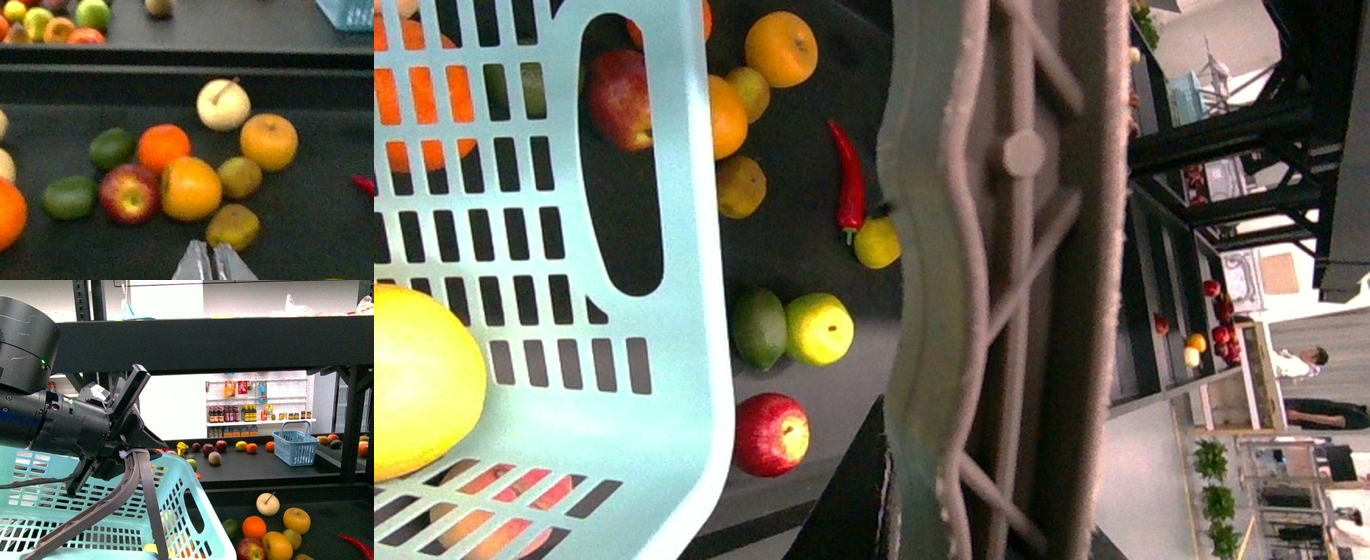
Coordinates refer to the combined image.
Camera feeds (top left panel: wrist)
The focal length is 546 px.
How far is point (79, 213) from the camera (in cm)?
75.3
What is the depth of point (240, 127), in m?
0.98
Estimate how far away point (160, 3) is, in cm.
151.1
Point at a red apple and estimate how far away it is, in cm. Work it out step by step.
Location: (127, 193)
Opposite edges: (98, 194), (158, 194)
Size in pixels = 158 − 98 = 60 px
Real size ≈ 8.1 cm
Distance from the camera = focal length × real size / size in pixels = 546 × 8.1 / 60 = 73.7 cm
